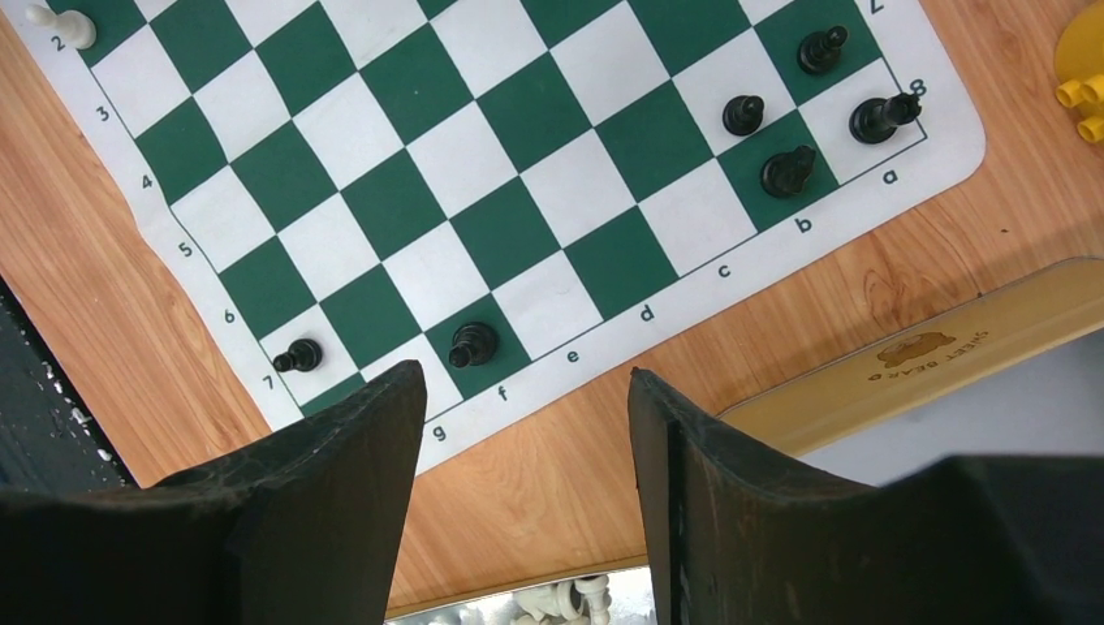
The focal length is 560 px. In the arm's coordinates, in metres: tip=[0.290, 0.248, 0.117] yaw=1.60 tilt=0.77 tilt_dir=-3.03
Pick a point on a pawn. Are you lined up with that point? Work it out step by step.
Pawn: pixel (82, 35)
Spot straight below the gripper: (554, 326)
Error right in the image ≈ -0.213 m
Error up in the image ≈ 0.131 m
Image right, in the arm's axes = (cos(yaw), sin(yaw)) = (cos(1.60), sin(1.60)) = (-0.029, 1.000)
Image up, in the arm's axes = (-sin(yaw), cos(yaw)) = (-1.000, -0.029)
Move = error right * image right + error up * image up = -0.213 * (-0.029, 1.000) + 0.131 * (-1.000, -0.029) = (-0.125, -0.217) m
Target = tip + move = (0.290, 0.248) + (-0.125, -0.217) = (0.165, 0.031) m
Distance to move = sqrt((-0.125)^2 + (-0.217)^2) = 0.250 m
Lined up (within 0.02 m)? 0.250 >= 0.02, so no
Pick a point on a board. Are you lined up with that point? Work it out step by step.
Board: pixel (408, 168)
Spot straight below the gripper: (554, 326)
Error right in the image ≈ -0.064 m
Error up in the image ≈ 0.069 m
Image right, in the arm's axes = (cos(yaw), sin(yaw)) = (cos(1.60), sin(1.60)) = (-0.029, 1.000)
Image up, in the arm's axes = (-sin(yaw), cos(yaw)) = (-1.000, -0.029)
Move = error right * image right + error up * image up = -0.064 * (-0.029, 1.000) + 0.069 * (-1.000, -0.029) = (-0.067, -0.066) m
Target = tip + move = (0.290, 0.248) + (-0.067, -0.066) = (0.223, 0.182) m
Distance to move = sqrt((-0.067)^2 + (-0.066)^2) = 0.094 m
Lined up (within 0.02 m)? 0.094 >= 0.02, so no
